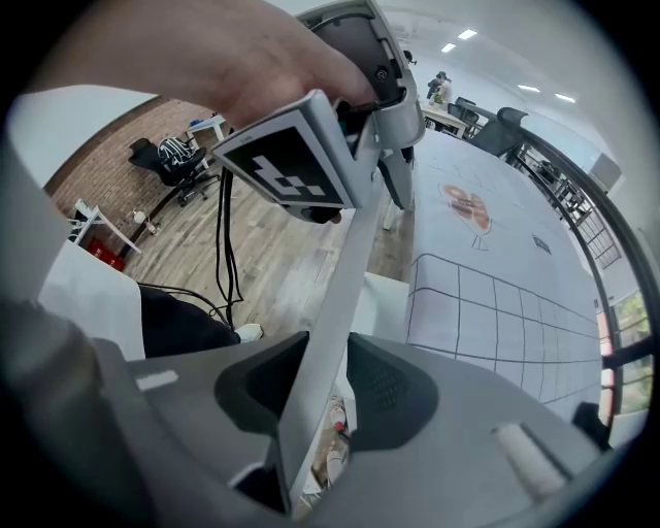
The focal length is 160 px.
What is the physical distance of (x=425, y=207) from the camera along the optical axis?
25.9 centimetres

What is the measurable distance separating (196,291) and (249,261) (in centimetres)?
49.3

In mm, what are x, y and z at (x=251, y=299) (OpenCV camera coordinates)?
(-521, 266, 961)

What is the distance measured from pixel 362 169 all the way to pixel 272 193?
5.0 cm

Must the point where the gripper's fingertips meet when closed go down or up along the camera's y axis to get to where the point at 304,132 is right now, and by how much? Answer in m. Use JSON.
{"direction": "up", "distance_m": 0.091}

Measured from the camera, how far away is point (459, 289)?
173 mm

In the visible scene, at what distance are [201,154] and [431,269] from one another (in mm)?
2509

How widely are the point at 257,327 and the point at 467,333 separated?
943mm

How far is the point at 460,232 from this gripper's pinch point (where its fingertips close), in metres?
0.281

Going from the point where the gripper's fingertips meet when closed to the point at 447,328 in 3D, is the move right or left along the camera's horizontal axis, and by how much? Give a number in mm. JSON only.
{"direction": "right", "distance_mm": 145}

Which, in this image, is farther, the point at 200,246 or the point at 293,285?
the point at 200,246

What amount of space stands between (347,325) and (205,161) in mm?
3428

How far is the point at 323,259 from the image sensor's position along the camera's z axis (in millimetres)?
1111

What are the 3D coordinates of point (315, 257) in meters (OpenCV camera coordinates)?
(-0.104, -0.018, 1.121)

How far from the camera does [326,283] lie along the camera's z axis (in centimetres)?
101.7

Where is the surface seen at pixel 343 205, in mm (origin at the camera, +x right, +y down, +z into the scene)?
(7, -27, 76)

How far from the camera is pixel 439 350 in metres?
0.139

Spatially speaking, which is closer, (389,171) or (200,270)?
(389,171)

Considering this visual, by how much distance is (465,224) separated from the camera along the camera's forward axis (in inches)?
9.20

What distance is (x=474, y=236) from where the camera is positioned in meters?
0.218

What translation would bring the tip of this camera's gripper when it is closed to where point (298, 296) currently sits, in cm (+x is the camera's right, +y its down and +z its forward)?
(-19.1, 18.2, 86.6)

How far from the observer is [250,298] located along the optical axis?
963mm

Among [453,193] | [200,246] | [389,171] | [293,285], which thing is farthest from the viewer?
[200,246]

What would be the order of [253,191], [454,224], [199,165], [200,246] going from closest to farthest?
[454,224], [200,246], [253,191], [199,165]

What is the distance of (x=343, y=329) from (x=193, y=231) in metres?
1.909

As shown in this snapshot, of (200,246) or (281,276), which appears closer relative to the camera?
(281,276)

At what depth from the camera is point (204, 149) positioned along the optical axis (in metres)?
1.462
